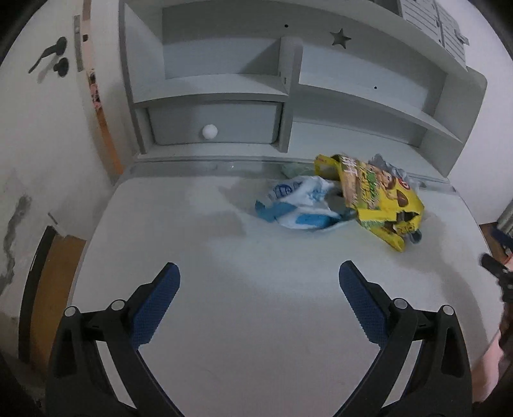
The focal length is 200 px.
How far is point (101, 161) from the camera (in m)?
0.443
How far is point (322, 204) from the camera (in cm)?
19.3
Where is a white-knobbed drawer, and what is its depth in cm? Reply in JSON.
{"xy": [248, 122], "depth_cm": 29.8}
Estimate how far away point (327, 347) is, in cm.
14.2
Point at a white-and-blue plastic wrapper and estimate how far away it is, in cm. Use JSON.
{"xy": [296, 203], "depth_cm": 18.4}
